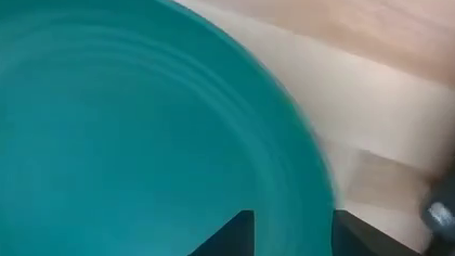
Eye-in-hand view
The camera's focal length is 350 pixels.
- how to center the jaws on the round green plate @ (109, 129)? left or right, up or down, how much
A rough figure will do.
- left by 9 cm / up by 1 cm
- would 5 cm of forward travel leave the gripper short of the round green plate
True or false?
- true
